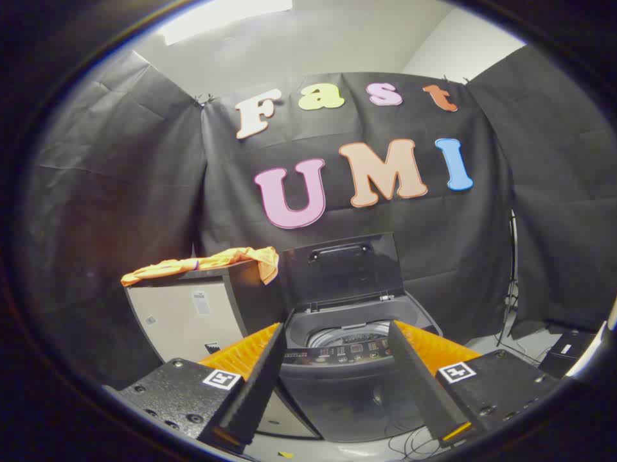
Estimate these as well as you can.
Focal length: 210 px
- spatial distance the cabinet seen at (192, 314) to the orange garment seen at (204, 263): 5 inches
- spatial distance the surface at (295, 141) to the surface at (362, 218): 19 inches
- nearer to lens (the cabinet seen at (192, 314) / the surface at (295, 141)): The cabinet seen at (192, 314)
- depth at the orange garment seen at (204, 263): 16 inches
